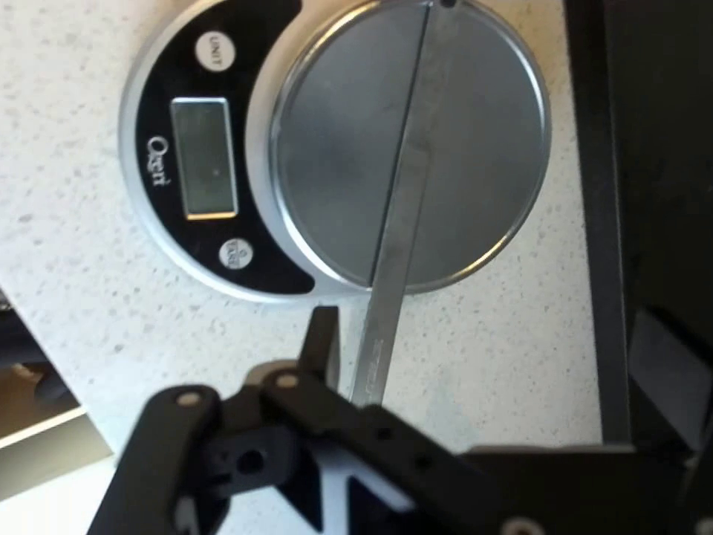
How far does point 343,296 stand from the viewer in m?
0.289

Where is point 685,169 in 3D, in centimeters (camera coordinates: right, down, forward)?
(20.4, -6.1, 33.1)

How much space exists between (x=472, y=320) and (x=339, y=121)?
170mm

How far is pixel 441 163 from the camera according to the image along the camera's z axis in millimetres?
259

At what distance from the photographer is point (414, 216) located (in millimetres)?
264

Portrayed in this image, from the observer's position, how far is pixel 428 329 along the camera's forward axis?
0.341 m

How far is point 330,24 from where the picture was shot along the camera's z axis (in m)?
0.225

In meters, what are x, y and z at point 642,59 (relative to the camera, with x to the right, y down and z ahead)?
(0.157, -0.114, 0.293)

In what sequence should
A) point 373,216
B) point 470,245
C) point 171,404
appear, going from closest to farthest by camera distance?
point 171,404, point 373,216, point 470,245

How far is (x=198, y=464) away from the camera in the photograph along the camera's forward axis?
0.098m

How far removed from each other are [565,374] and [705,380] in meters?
0.288

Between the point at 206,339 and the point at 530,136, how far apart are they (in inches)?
7.80

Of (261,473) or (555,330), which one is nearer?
(261,473)

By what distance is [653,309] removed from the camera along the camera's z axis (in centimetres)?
14.7

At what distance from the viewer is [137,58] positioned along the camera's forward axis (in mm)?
226

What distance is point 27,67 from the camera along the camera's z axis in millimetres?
228

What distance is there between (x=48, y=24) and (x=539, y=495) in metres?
0.247

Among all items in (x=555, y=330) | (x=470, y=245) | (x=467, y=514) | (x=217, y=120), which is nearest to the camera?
(x=467, y=514)

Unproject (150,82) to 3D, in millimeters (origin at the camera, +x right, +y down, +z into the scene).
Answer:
(-83, -75, 225)

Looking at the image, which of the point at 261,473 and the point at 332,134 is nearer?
the point at 261,473

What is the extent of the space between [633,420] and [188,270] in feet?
1.158

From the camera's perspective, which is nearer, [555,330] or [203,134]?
[203,134]

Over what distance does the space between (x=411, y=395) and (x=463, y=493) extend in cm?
28.7
